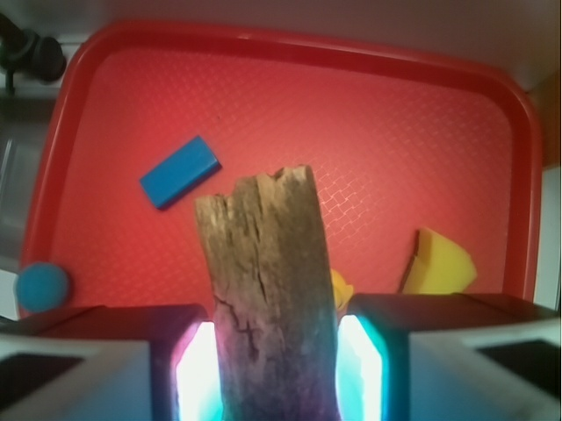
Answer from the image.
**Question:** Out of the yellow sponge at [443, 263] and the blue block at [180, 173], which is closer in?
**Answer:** The yellow sponge.

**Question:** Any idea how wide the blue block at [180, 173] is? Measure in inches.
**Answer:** About 1.3 in.

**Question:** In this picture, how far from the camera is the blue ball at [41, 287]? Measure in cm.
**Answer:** About 22.2 cm.

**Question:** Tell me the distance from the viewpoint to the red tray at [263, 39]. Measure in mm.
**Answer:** About 236 mm.

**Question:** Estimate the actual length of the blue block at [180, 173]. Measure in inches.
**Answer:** About 2.5 in.

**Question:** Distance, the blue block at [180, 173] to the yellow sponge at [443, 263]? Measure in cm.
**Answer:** About 20.1 cm.

